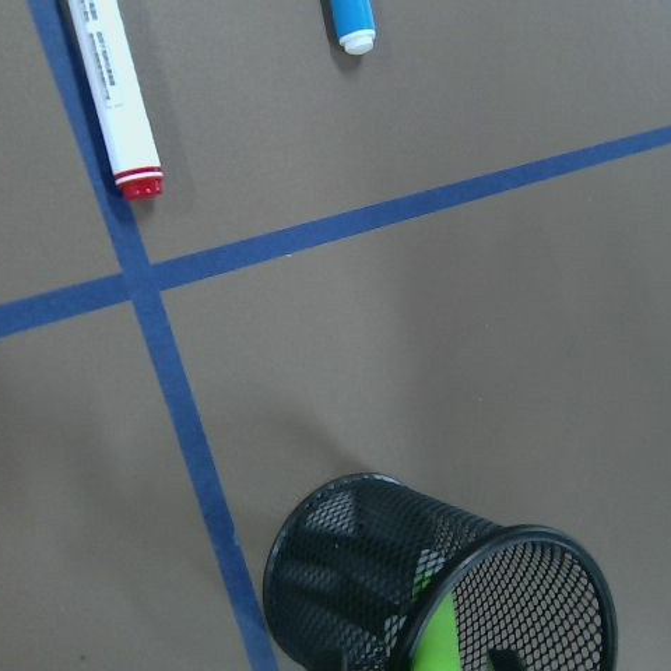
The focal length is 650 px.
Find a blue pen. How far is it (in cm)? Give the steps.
Location: (358, 27)
Edge pixels: (335, 29), (374, 22)
Apparent span = sqrt((374 - 335)**2 + (29 - 22)**2) = 40 px
Physical span ~ 1.6 cm
Depth = focal length * physical span / apparent span = 650 * 1.6 / 40 = 26.0 cm
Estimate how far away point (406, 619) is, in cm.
18.3
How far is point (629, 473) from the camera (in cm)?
36.1
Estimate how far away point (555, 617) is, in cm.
23.3
